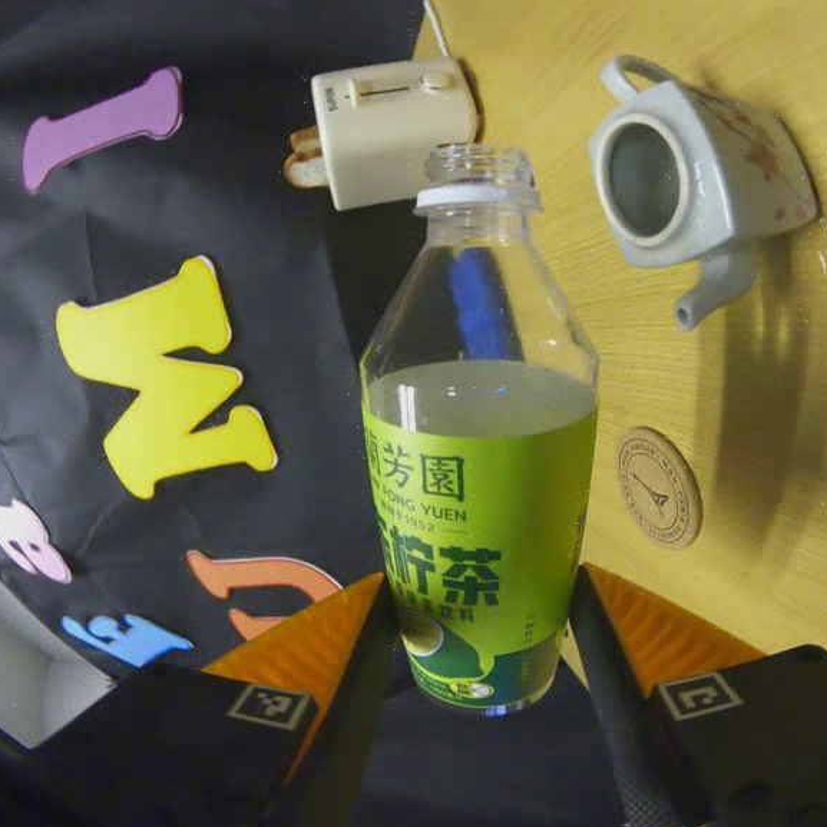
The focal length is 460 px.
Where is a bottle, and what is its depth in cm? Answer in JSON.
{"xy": [479, 434], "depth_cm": 9.2}
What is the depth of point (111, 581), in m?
0.616
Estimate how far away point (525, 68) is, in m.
0.267
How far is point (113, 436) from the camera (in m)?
0.561
